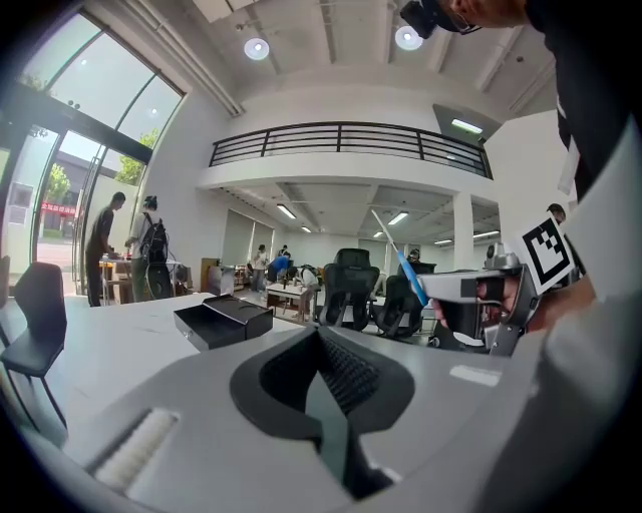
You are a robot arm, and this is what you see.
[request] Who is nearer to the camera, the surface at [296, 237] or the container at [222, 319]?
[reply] Closer: the container at [222, 319]
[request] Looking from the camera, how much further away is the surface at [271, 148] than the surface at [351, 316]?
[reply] Depth difference is 4.5 ft.
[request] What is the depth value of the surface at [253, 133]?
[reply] About 9.0 ft.
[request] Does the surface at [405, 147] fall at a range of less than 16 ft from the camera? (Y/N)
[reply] Y
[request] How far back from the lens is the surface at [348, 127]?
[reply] It's 7.9 ft away.
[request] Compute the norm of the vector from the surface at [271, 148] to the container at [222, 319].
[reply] That's roughly 11.0 ft.
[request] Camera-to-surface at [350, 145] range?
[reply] The camera is 7.9 ft from the surface at [350, 145].
